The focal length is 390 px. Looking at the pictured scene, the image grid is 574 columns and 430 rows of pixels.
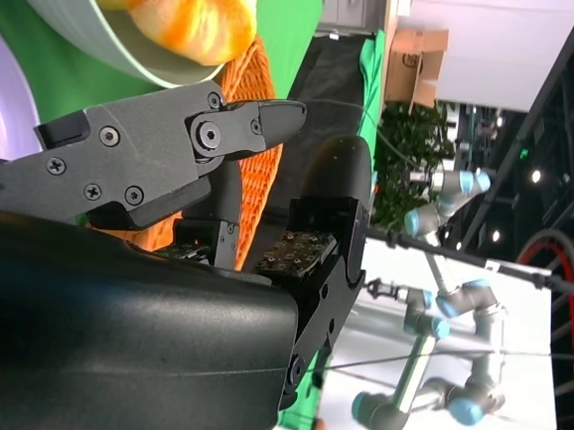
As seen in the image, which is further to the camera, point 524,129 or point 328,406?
point 524,129

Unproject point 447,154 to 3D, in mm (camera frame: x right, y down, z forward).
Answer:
(2038, -770, 4798)

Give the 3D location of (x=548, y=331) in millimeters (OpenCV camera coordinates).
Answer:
(1401, 623, 1996)

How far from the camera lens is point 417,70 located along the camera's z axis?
2.290 m

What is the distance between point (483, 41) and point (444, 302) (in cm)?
173.0

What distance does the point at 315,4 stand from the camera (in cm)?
81.3

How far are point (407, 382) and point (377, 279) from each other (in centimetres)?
40.7

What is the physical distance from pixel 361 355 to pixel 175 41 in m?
1.903

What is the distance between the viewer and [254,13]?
28.0 cm

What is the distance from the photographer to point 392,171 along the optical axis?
4.645 m

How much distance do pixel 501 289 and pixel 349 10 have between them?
1.808 meters

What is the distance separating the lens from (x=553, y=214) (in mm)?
5302

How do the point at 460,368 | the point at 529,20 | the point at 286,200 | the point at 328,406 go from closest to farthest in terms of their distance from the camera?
the point at 286,200, the point at 460,368, the point at 328,406, the point at 529,20

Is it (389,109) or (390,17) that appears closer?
(390,17)

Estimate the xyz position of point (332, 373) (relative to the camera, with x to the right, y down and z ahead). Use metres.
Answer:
(0.232, 0.812, 1.967)

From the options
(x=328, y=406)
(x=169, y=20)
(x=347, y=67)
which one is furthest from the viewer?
(x=328, y=406)

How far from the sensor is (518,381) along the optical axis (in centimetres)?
182.0

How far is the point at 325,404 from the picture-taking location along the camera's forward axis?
193.0cm

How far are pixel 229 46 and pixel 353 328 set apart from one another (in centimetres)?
169.3

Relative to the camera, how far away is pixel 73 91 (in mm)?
283

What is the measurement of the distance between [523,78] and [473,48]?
44.0cm

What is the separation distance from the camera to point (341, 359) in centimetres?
193.4
